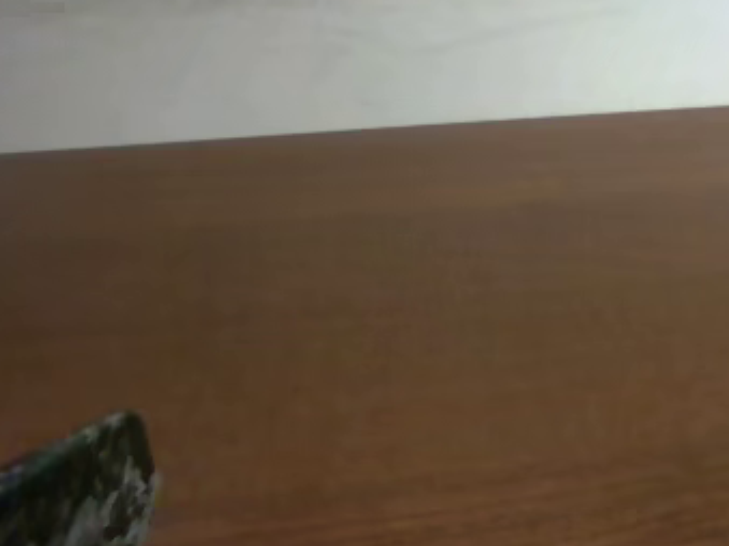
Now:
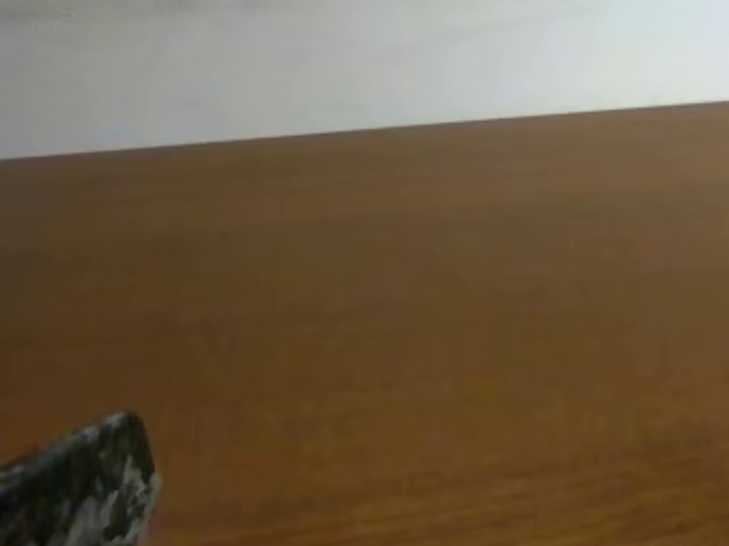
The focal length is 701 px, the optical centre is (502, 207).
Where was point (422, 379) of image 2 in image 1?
[453, 377]
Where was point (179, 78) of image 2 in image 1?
[213, 74]
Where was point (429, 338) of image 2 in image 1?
[459, 336]
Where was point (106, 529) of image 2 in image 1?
on the gripper
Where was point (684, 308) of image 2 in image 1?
[718, 312]
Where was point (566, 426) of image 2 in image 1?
[598, 428]
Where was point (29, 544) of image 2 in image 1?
on the gripper
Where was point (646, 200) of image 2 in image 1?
[678, 203]
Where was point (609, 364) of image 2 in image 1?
[642, 366]
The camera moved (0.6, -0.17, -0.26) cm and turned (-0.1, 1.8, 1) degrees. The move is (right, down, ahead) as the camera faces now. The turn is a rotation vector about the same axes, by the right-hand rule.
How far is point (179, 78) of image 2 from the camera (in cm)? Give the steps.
Match in image 1: (213, 74)
Lens distortion: small
Corrected for the turn = (213, 74) rotated by (0.1, -1.8, -1) degrees = (184, 76)
Shift in x = 184 - 179 = 5 px, too small to triangulate
Estimated depth ~ 57.6 cm
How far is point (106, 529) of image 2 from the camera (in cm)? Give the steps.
Match in image 1: it moves with the camera, so can't triangulate
Estimated depth ~ 8.3 cm
